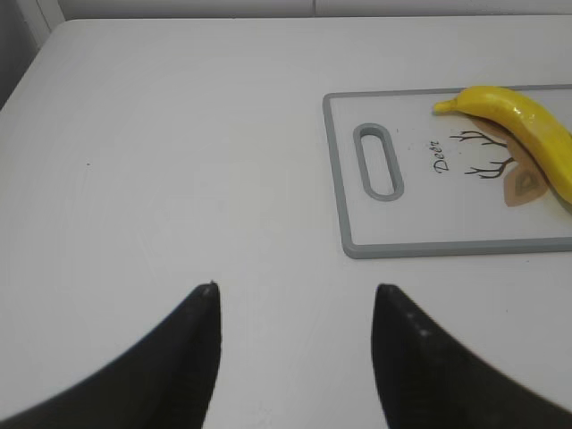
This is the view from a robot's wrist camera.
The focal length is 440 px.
Give the distance from the end effector fingertips to the banana located at <539, 131>.
1) 0.420 m 2) 0.192 m 3) 0.919 m
1
